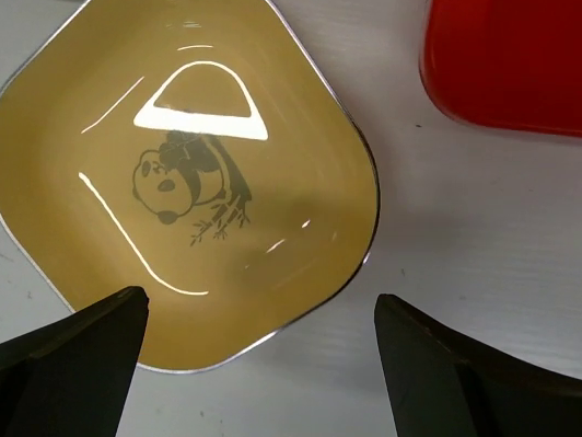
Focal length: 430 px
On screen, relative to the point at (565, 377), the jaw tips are higher.
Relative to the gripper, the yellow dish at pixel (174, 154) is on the left.
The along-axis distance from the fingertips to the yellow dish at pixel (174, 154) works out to 80 millimeters.
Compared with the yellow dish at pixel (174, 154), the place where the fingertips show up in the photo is lower.
